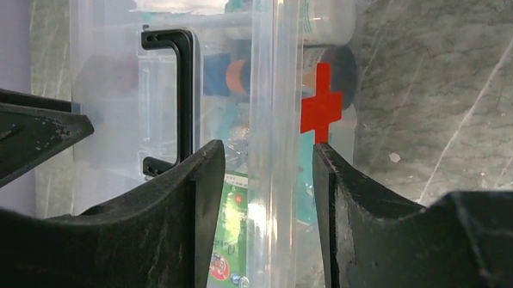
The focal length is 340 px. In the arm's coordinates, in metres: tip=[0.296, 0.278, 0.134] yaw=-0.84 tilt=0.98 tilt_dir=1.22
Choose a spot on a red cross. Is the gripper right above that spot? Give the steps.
Red cross: at (322, 108)
Spot straight below the gripper: (274, 144)
Gap right in the picture ≈ -0.008 m (measured in the arm's xy plane; from this camera angle, the point appears right of the landing spot)
Gap up in the picture ≈ 0.013 m
Picture right, in the arm's axes = (cos(yaw), sin(yaw)) = (cos(-0.84), sin(-0.84)) = (0.667, -0.745)
Picture up, in the arm's axes = (-sin(yaw), cos(yaw)) = (0.745, 0.667)
Move = gap right * picture right + gap up * picture up = -0.008 * (0.667, -0.745) + 0.013 * (0.745, 0.667) = (0.004, 0.015) m
Target = tip + move = (0.296, 0.278) + (0.004, 0.015) = (0.300, 0.293) m
Length of the move = sqrt(0.004^2 + 0.015^2) = 0.016 m
Lined up (within 0.02 m)? 0.016 < 0.02, so yes
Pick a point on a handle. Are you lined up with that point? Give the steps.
Handle: at (176, 39)
Spot straight below the gripper: (274, 144)
Gap right in the picture ≈ -0.053 m
Gap up in the picture ≈ 0.049 m
Picture right, in the arm's axes = (cos(yaw), sin(yaw)) = (cos(-0.84), sin(-0.84)) = (0.667, -0.745)
Picture up, in the arm's axes = (-sin(yaw), cos(yaw)) = (0.745, 0.667)
Move = gap right * picture right + gap up * picture up = -0.053 * (0.667, -0.745) + 0.049 * (0.745, 0.667) = (0.001, 0.072) m
Target = tip + move = (0.296, 0.278) + (0.001, 0.072) = (0.297, 0.350) m
Length of the move = sqrt(0.001^2 + 0.072^2) = 0.072 m
Lined up (within 0.02 m)? 0.072 >= 0.02, so no
